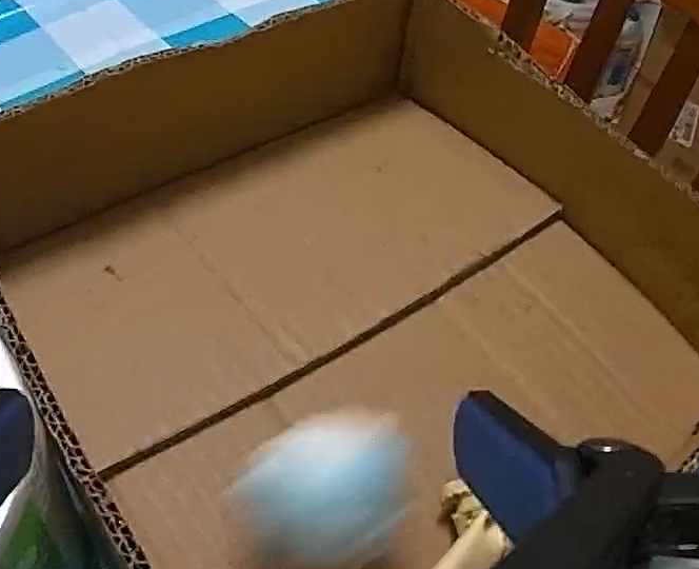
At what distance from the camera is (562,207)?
1.216 ft

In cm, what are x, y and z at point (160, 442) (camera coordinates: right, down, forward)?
(-6.7, 5.8, 27.5)

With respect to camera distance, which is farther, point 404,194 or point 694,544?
point 404,194

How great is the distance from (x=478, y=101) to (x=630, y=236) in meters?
0.104

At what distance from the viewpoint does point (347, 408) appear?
298mm

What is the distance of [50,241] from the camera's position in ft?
1.074

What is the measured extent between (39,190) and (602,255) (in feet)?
0.846

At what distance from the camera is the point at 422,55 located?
0.404m

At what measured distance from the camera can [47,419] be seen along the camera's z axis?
0.205 meters

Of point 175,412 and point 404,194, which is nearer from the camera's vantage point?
point 175,412

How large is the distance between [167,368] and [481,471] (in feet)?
0.602

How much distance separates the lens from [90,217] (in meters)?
0.340

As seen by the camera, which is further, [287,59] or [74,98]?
[287,59]

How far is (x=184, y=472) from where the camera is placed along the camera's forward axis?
10.67 inches

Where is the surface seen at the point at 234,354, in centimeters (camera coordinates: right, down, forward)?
(-4.5, 2.8, 30.6)

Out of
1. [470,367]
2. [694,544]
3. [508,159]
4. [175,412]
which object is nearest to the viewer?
[694,544]

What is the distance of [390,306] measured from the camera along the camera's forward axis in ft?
1.089

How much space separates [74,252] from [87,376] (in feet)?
0.216

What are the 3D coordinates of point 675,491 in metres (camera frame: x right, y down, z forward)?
(0.043, 0.027, 0.094)

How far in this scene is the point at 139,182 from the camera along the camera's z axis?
1.138ft

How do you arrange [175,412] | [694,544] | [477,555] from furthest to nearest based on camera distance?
[175,412]
[477,555]
[694,544]

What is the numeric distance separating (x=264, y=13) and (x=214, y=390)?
0.962 feet

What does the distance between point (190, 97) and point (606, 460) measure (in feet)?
0.904
